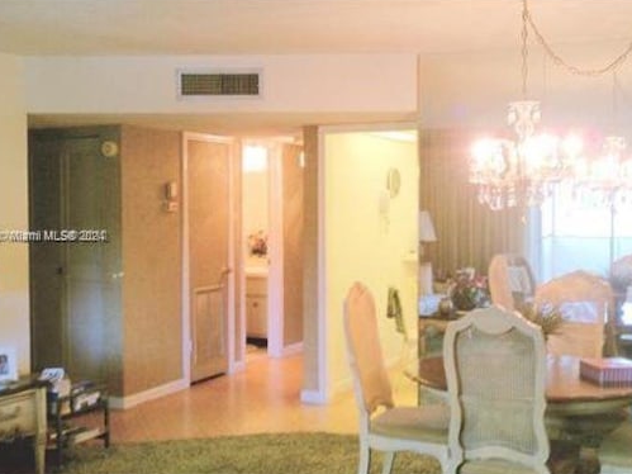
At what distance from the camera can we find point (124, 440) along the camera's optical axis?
16.2 feet

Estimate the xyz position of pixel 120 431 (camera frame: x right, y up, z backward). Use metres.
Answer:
(-1.24, -1.23, -5.15)

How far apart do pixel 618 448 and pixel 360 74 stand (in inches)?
105

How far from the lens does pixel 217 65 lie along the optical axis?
498 centimetres

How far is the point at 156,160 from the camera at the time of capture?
5998mm

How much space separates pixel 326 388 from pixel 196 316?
1.29 m

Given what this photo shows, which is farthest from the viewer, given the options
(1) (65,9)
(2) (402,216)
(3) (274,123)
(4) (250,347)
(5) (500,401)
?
(4) (250,347)

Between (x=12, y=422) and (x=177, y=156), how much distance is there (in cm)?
268

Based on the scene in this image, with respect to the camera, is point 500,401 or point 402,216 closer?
point 500,401

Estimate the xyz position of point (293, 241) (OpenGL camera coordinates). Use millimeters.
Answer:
(-215, -42, -7623)

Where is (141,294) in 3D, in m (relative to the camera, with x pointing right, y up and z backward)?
(-1.26, -0.42, -5.88)

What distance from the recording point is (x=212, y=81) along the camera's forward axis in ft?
16.4

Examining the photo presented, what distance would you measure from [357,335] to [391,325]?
2617 mm

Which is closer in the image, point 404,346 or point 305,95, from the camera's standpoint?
point 305,95

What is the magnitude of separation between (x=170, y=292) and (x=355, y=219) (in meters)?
1.51

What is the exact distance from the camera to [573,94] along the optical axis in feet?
15.1

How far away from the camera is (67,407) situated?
4436mm

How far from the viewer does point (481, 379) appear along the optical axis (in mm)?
3131

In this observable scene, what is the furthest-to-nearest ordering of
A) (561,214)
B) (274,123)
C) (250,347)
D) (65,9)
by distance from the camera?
(250,347), (274,123), (561,214), (65,9)

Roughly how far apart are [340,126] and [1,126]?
7.11 feet

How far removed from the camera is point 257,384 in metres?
6.46

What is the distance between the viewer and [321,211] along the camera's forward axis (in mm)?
5759

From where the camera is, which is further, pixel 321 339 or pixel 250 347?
pixel 250 347
